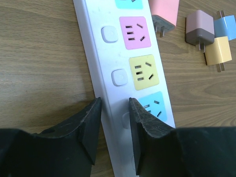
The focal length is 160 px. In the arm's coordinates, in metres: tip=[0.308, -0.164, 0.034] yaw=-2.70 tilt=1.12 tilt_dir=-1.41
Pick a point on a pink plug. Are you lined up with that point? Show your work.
Pink plug: pixel (163, 6)
Where the gripper would land, going straight down: (115, 100)
Error right in the picture: about 0.064 m
Error up in the picture: about 0.117 m
Picture right, in the arm's axes = (cos(yaw), sin(yaw)) = (cos(-2.70), sin(-2.70)) = (-0.904, -0.427)
Picture up, in the arm's axes = (-sin(yaw), cos(yaw)) = (0.427, -0.904)
Move = error right * picture right + error up * picture up = 0.064 * (-0.904, -0.427) + 0.117 * (0.427, -0.904) = (-0.008, -0.133) m
New position = tip + move = (0.308, -0.164) + (-0.008, -0.133) = (0.300, -0.297) m
Distance to move = sqrt((-0.008)^2 + (-0.133)^2) = 0.133 m
Lined up (within 0.02 m)? 0.133 >= 0.02, so no
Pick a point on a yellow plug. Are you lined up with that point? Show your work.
Yellow plug: pixel (218, 50)
Where the gripper would land, going straight down: (115, 100)
Error right in the picture: about 0.185 m
Error up in the picture: about 0.082 m
Picture right, in the arm's axes = (cos(yaw), sin(yaw)) = (cos(-2.70), sin(-2.70)) = (-0.904, -0.427)
Picture up, in the arm's axes = (-sin(yaw), cos(yaw)) = (0.427, -0.904)
Move = error right * picture right + error up * picture up = 0.185 * (-0.904, -0.427) + 0.082 * (0.427, -0.904) = (-0.132, -0.153) m
New position = tip + move = (0.308, -0.164) + (-0.132, -0.153) = (0.176, -0.317) m
Distance to move = sqrt((-0.132)^2 + (-0.153)^2) = 0.202 m
Lined up (within 0.02 m)? 0.202 >= 0.02, so no
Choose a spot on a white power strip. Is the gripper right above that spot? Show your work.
White power strip: pixel (92, 34)
Where the gripper would land, going straight down: (115, 100)
Error right in the picture: about -0.026 m
Error up in the picture: about 0.060 m
Picture right, in the arm's axes = (cos(yaw), sin(yaw)) = (cos(-2.70), sin(-2.70)) = (-0.904, -0.427)
Picture up, in the arm's axes = (-sin(yaw), cos(yaw)) = (0.427, -0.904)
Move = error right * picture right + error up * picture up = -0.026 * (-0.904, -0.427) + 0.060 * (0.427, -0.904) = (0.049, -0.043) m
New position = tip + move = (0.308, -0.164) + (0.049, -0.043) = (0.357, -0.207) m
Distance to move = sqrt(0.049^2 + (-0.043)^2) = 0.065 m
Lined up (within 0.02 m)? 0.065 >= 0.02, so no
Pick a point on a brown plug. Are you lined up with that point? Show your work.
Brown plug: pixel (199, 26)
Where the gripper would land, going straight down: (115, 100)
Error right in the picture: about 0.138 m
Error up in the picture: about 0.111 m
Picture right, in the arm's axes = (cos(yaw), sin(yaw)) = (cos(-2.70), sin(-2.70)) = (-0.904, -0.427)
Picture up, in the arm's axes = (-sin(yaw), cos(yaw)) = (0.427, -0.904)
Move = error right * picture right + error up * picture up = 0.138 * (-0.904, -0.427) + 0.111 * (0.427, -0.904) = (-0.077, -0.159) m
New position = tip + move = (0.308, -0.164) + (-0.077, -0.159) = (0.231, -0.323) m
Distance to move = sqrt((-0.077)^2 + (-0.159)^2) = 0.177 m
Lined up (within 0.02 m)? 0.177 >= 0.02, so no
